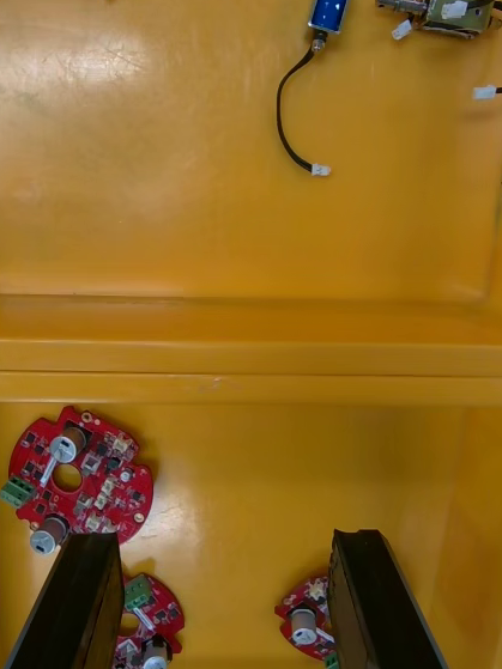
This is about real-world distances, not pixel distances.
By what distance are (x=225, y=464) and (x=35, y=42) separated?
253 millimetres

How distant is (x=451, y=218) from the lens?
0.260 meters

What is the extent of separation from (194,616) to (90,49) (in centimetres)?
35.6

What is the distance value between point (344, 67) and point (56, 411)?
0.246m

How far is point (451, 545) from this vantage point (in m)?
0.315

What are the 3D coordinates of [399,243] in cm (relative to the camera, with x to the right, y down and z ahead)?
(8.2, -5.0, 26.2)

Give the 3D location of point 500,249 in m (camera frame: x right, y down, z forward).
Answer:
(0.137, -0.047, 0.264)

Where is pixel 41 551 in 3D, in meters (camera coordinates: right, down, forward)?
(-0.127, 0.131, 0.280)

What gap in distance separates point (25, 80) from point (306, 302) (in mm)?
184

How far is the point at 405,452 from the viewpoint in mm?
301

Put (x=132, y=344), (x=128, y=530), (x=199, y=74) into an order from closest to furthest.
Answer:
(x=132, y=344)
(x=199, y=74)
(x=128, y=530)

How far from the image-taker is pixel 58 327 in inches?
8.46

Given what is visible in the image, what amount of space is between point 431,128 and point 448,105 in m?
0.013

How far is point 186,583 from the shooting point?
320 millimetres

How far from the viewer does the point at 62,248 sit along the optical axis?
0.823ft

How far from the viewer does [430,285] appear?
270 mm

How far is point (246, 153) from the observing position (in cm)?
24.3

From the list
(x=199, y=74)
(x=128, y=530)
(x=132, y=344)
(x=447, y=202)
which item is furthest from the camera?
(x=128, y=530)

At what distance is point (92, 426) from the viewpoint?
0.900 ft

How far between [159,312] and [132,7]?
5.85 inches

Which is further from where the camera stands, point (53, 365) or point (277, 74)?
point (277, 74)

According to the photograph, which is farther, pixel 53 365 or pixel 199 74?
pixel 199 74

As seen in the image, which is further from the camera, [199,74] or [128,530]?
[128,530]
